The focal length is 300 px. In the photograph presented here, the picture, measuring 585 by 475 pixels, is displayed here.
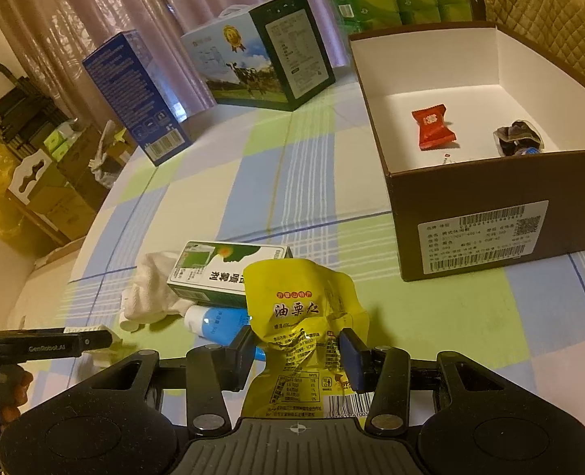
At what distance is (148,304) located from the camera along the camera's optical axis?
282mm

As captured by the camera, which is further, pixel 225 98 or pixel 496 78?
pixel 225 98

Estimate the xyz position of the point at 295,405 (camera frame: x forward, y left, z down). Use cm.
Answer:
(11.5, -0.1, 7.1)

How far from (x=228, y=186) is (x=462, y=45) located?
42.4 centimetres

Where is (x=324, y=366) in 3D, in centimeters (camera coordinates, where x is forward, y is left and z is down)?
(12.7, -1.4, 5.8)

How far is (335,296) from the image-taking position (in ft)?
0.513

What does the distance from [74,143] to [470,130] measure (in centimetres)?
138.4

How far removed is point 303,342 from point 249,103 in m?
0.565

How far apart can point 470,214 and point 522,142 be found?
0.171 meters

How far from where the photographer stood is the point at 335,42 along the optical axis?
1.069m

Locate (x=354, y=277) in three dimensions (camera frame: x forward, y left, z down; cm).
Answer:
(26.6, -5.5, 3.5)

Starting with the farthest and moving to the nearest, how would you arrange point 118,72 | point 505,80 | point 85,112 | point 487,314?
point 85,112
point 118,72
point 505,80
point 487,314

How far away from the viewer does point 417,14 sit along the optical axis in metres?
0.372

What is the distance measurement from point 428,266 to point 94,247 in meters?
0.541

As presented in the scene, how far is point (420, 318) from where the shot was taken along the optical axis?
0.717 feet

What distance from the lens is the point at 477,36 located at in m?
0.325

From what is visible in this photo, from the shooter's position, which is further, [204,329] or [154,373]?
[204,329]

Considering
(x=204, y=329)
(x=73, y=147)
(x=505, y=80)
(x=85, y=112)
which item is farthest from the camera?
(x=85, y=112)

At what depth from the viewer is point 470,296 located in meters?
0.213

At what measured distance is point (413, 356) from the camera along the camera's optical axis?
0.202 metres

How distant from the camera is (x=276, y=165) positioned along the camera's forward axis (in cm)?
41.7

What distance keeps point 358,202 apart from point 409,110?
19.7cm

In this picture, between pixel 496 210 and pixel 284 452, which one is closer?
pixel 284 452
